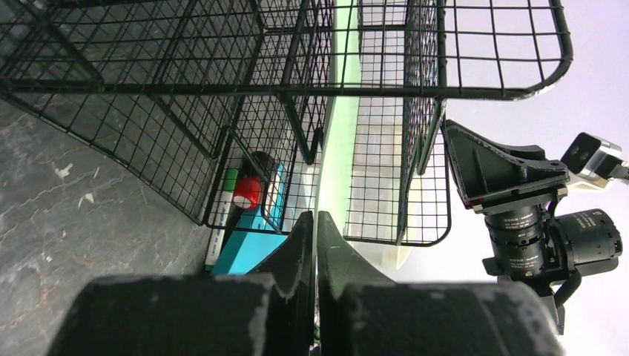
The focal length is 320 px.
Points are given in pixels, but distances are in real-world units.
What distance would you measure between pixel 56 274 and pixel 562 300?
19.86 inches

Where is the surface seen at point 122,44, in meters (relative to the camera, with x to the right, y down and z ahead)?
(-0.142, -0.096, 0.228)

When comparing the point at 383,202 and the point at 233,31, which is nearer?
the point at 233,31

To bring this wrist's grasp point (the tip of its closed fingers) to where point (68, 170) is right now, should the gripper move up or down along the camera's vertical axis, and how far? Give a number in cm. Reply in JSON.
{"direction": "up", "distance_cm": 2.3}

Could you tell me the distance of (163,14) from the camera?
0.876ft

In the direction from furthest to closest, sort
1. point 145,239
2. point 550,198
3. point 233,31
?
point 233,31 → point 550,198 → point 145,239

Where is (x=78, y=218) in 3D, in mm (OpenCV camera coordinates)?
(-155, 25, 204)

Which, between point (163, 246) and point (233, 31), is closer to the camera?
point (163, 246)

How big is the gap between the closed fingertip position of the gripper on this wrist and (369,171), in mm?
362

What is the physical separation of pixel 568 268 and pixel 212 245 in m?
0.42

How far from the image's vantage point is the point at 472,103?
28.93 inches

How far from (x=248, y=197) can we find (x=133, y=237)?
0.16 metres

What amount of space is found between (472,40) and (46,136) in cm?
78.5

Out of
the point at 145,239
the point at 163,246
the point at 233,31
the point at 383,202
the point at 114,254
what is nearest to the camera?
the point at 114,254

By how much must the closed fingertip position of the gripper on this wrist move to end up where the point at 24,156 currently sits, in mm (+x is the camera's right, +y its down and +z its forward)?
(-157, -30, 21)

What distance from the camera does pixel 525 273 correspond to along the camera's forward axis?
0.39 metres

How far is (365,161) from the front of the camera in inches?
20.36

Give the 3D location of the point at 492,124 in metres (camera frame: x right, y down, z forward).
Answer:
(0.399, -0.124, 0.733)

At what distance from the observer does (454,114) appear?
749 mm

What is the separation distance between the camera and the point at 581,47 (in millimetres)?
672

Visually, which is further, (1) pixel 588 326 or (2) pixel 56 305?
(1) pixel 588 326

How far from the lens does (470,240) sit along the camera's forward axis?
77.6cm

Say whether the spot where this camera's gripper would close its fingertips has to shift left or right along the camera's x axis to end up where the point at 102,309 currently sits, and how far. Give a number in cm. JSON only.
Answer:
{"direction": "left", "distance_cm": 2.0}

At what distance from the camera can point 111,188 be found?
0.23 m

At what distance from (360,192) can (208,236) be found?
0.806 ft

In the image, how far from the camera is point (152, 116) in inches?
10.32

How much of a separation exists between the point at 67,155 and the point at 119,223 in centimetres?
6.5
